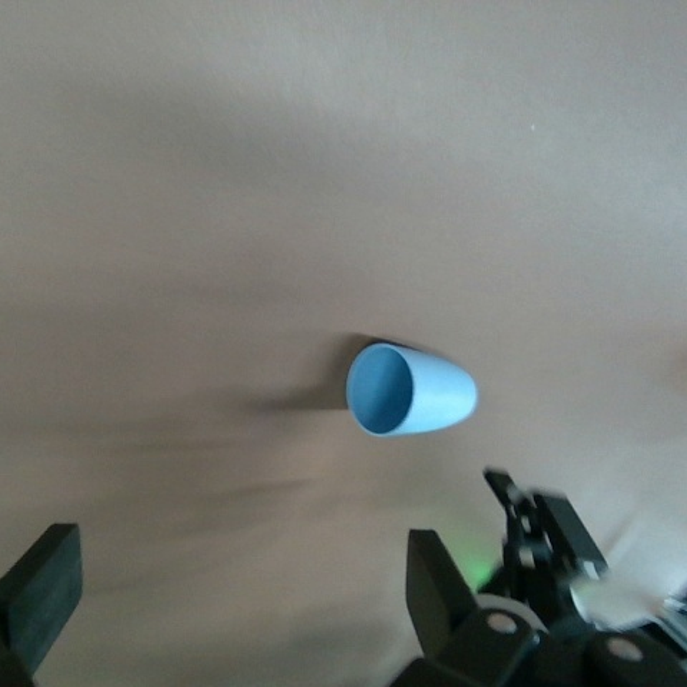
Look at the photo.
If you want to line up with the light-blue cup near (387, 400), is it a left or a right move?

Should be right.

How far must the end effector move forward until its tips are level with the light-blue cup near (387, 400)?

344 mm in the pointing direction.

